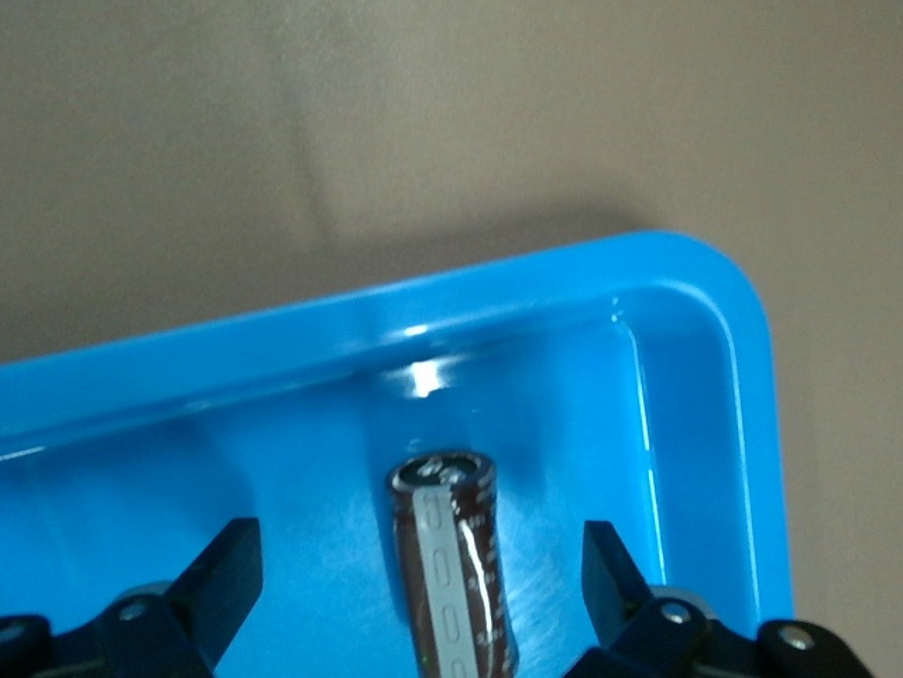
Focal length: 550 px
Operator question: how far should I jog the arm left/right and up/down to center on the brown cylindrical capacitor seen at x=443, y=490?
right 0.7 cm, up 2.9 cm
